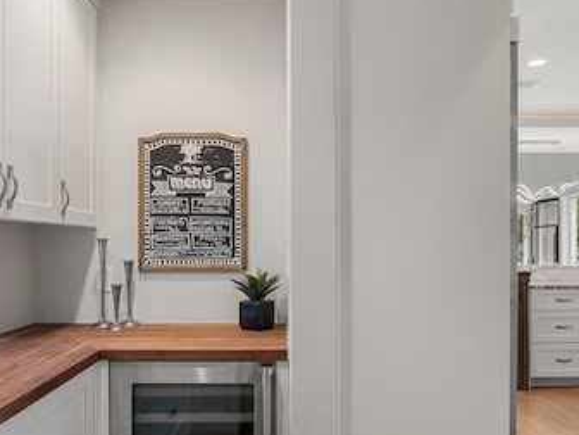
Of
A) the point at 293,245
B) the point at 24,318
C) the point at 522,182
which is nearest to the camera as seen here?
the point at 293,245

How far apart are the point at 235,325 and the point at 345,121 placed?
3.84 ft

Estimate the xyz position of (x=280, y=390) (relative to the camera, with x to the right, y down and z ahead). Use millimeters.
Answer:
(-34, 623, 2011)

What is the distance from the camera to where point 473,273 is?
2048mm

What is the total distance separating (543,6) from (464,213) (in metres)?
2.02

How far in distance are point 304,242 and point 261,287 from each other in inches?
26.7

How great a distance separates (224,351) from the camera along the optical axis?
6.61ft

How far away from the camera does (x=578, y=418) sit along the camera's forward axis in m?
4.15

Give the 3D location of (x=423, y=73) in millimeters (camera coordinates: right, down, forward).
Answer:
(478, -511, 2072)

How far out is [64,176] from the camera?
7.66ft

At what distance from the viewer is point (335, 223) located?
1962 mm

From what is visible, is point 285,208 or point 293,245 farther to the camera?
point 285,208

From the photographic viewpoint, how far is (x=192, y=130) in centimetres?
279

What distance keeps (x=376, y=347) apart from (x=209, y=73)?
5.13ft

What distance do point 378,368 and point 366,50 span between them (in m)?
1.14

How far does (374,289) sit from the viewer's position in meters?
2.04

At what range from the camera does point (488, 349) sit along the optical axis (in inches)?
80.2

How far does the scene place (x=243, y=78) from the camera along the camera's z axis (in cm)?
280

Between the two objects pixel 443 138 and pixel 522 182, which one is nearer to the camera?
pixel 443 138

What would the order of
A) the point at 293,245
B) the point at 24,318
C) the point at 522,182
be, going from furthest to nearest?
1. the point at 522,182
2. the point at 24,318
3. the point at 293,245

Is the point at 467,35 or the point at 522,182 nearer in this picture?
the point at 467,35

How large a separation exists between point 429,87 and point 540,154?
7018 millimetres

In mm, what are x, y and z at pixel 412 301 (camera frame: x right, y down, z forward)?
(444, 304, 2039)
